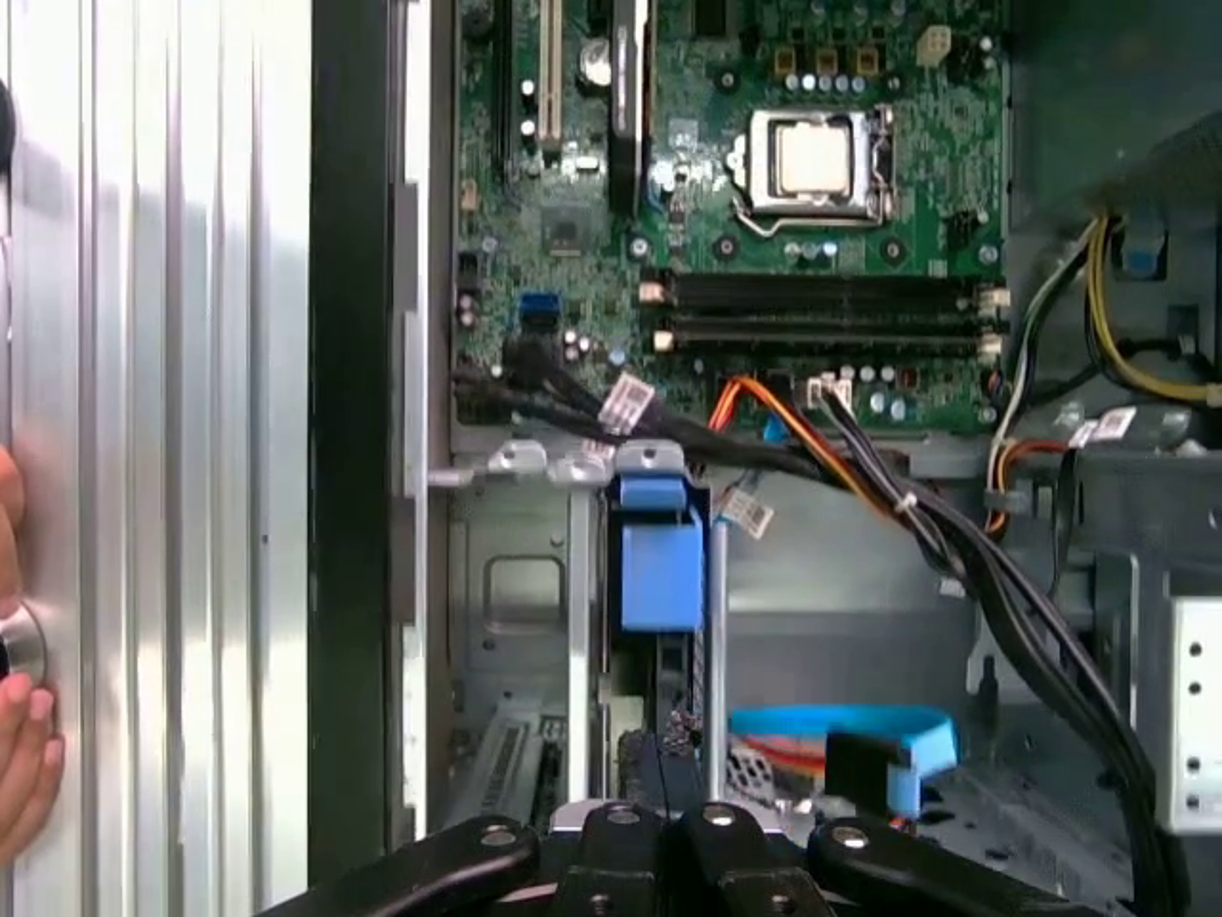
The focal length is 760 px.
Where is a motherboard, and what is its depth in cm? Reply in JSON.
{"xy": [715, 190], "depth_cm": 33.5}
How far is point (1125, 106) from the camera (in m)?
0.271
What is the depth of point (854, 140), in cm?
33.1
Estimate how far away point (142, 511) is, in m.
0.351
